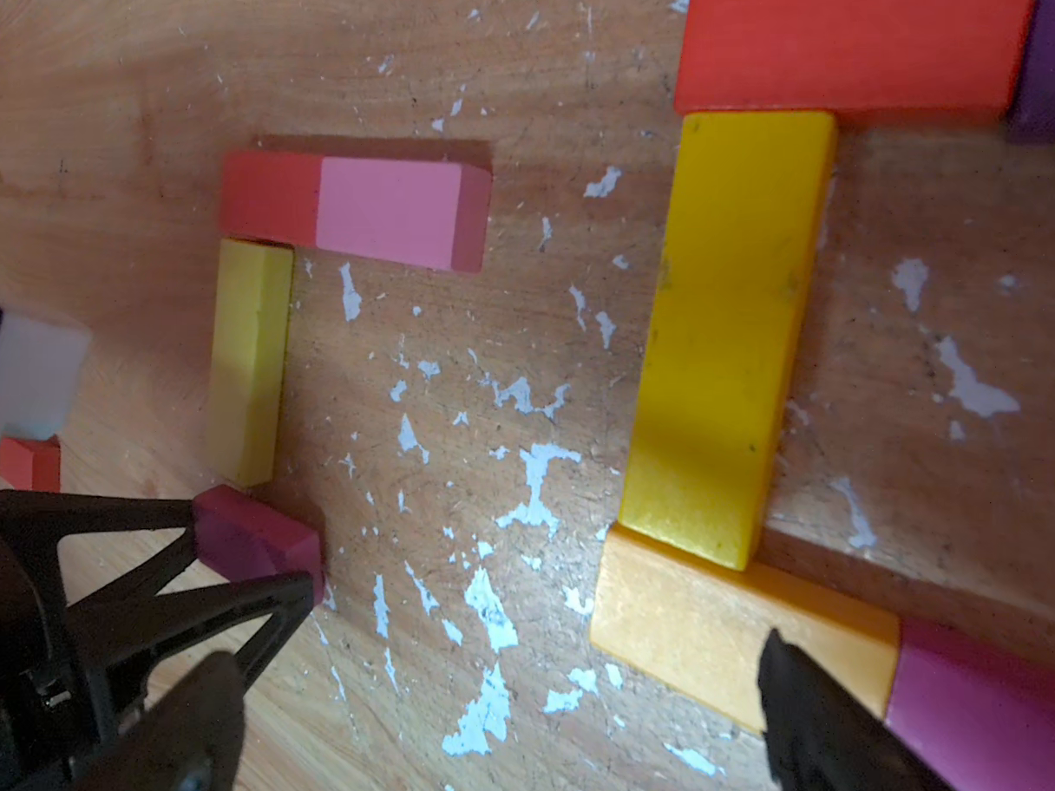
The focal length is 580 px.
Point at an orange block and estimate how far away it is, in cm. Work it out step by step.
Location: (678, 624)
Edges: (717, 712), (765, 565)
Span in the image = sqrt((765 - 717)^2 + (712 - 565)^2) = 155 px
Actual span: about 3.2 cm
Distance from the camera = focal length * actual span / span in the image = 580 * 3.2 / 155 = 12.0 cm
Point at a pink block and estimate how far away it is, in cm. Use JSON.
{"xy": [389, 213], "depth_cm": 17.9}
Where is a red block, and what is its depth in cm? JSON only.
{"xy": [859, 18], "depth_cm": 11.0}
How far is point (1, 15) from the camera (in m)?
0.40
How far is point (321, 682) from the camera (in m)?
0.23
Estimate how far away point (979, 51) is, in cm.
10.1
